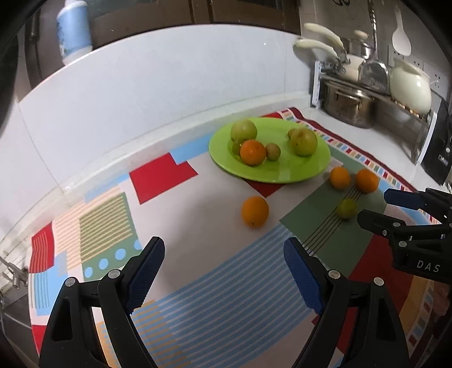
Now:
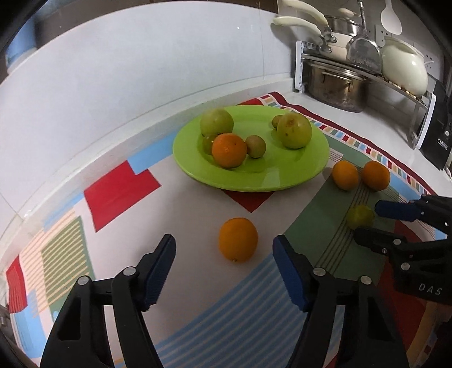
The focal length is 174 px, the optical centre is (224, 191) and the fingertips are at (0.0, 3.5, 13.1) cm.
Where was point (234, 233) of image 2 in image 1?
[253, 206]
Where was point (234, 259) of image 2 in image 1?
[251, 223]
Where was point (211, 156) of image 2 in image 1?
[238, 156]
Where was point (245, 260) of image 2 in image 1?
[259, 226]
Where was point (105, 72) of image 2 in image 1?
[156, 79]
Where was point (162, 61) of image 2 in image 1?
[202, 75]
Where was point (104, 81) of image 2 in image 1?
[155, 86]
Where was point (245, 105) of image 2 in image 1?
[267, 117]
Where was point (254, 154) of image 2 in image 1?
[271, 157]
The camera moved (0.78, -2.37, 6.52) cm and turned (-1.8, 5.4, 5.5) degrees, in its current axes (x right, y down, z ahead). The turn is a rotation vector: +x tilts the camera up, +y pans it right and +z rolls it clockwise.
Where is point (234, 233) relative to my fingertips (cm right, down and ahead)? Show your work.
Match in image 1: (253, 206)
Lens distortion: small
Corrected for the turn = (253, 206) rotated by (1.8, -5.4, -5.5) degrees = (237, 198)
Disparity in y = 198 - 233 = -35 px
Pixels from centre = 198 - 191 = 7 px
Depth = (focal length * move down - pixels from centre * move ahead) / disparity = (174 * (-2.37) - 7 * 6.52) / (-35) = (-412.38 - 45.64) / (-35) = -458.02 / (-35) = 13.1 cm
Right of the camera = (x - centre x) * depth / focal length = (234 - 224) * 13.1 / 174 = 0.8 cm
Down from the camera = (y - centre y) * depth / focal length = (233 - 191) * 13.1 / 174 = 3.2 cm
From the fingertips = (right, down, depth) - fingertips = (0.8, 3.2, 13.1) - (0.0, 3.5, 13.1) = (0.8, -0.3, 0.0) cm
Would closing now pinch that exact spot? yes
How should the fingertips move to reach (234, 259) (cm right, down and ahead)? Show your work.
Match in image 1: (251, 223)
Lens distortion: small
Corrected for the turn = (251, 223) rotated by (1.8, -5.4, -5.5) degrees = (237, 215)
Disparity in y = 215 - 259 = -44 px
Pixels from centre = 215 - 191 = 24 px
Depth = (focal length * move down - pixels from centre * move ahead) / disparity = (174 * (-2.37) - 24 * 6.52) / (-44) = (-412.38 - 156.48) / (-44) = -568.86 / (-44) = 12.9 cm
Right of the camera: about 0.8 cm
Down from the camera: about 5.3 cm
From the fingertips = (right, down, depth) - fingertips = (0.8, 5.3, 12.9) - (0.0, 3.5, 13.1) = (0.8, 1.8, -0.2) cm
Would closing now pinch that exact spot? maybe
